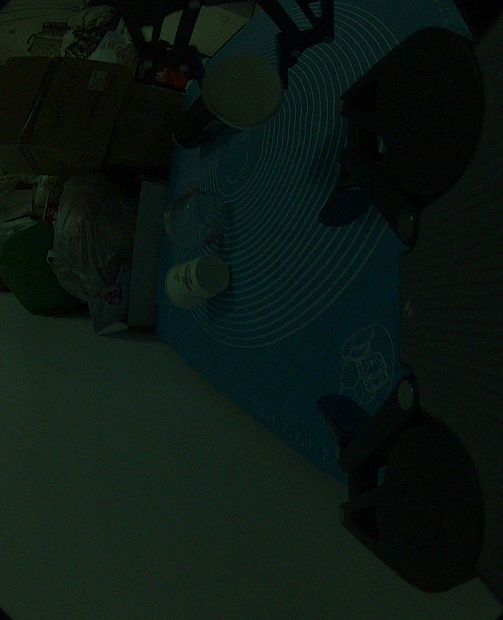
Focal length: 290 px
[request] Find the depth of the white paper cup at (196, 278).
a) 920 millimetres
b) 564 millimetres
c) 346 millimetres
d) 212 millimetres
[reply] c
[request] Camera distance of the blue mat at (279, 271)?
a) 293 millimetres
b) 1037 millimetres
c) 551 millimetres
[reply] a
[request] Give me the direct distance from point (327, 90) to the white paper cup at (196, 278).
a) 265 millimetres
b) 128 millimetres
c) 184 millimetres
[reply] a
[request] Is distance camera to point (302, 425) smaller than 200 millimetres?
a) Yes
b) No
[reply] b
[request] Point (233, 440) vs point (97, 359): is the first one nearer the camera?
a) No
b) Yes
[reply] b
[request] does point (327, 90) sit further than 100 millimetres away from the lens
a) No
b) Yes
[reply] b
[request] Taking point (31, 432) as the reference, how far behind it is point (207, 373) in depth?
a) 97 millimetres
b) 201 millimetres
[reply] b
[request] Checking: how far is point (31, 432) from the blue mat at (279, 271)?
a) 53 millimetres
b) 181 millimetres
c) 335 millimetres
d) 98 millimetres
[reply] c
